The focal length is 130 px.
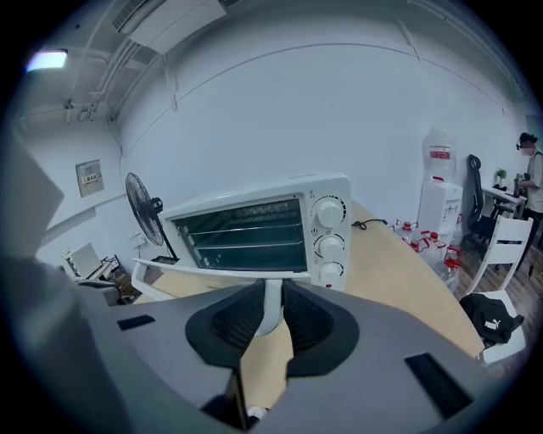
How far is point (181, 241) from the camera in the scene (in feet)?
0.974

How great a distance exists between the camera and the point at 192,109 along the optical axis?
92.0cm

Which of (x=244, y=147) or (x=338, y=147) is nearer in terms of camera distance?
(x=338, y=147)

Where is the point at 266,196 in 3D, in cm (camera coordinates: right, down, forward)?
(-1.0, -3.5, 20.0)

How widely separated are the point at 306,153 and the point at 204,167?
0.955 metres

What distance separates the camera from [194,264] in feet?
1.072

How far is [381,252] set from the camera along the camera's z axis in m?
0.343

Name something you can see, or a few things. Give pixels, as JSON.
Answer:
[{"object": "handle bar", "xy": [270, 308]}, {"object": "person", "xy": [530, 170]}]

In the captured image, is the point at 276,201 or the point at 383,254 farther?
the point at 383,254

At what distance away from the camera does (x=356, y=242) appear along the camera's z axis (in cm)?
43.2

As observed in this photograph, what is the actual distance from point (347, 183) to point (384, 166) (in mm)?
1105

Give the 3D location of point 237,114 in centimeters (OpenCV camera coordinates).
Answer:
(-30.5, -88.3, 89.4)

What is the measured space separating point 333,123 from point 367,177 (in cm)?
51.4

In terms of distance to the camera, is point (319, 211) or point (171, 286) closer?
point (319, 211)

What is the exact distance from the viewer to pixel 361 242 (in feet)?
1.386

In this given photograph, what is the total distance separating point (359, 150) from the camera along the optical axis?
0.824m

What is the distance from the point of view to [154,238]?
1.115 meters

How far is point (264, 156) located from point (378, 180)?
38.67 inches
